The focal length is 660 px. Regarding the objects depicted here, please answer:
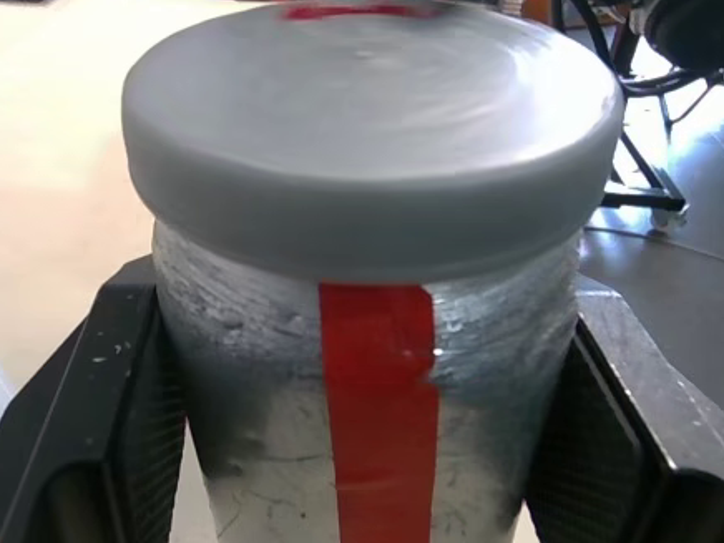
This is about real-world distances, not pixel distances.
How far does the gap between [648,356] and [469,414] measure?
2.0 cm

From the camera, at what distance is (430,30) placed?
74 mm

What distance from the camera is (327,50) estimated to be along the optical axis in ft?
0.228

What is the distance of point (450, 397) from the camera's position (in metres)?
0.063

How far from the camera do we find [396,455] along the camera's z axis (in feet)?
0.217

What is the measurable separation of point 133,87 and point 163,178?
0.013 m

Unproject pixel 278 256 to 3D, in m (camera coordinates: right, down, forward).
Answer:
(-0.007, -0.001, 0.055)

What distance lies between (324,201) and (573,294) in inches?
1.21

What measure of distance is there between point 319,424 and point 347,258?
0.062 feet

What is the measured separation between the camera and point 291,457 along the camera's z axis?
2.66 inches

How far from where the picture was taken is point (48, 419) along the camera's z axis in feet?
0.196

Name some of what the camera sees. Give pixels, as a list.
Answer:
- grey lid (371,143)

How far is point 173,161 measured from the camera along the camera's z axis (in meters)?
0.056

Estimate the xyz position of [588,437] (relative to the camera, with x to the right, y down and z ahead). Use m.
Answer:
(0.023, 0.017, 0.070)

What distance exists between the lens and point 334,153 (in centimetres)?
5.5
